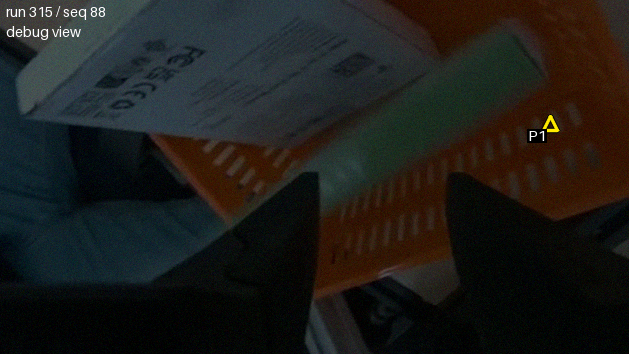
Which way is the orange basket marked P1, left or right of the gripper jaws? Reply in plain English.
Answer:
The answer is right.
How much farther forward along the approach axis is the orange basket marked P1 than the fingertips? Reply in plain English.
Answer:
The orange basket marked P1: 69 mm.
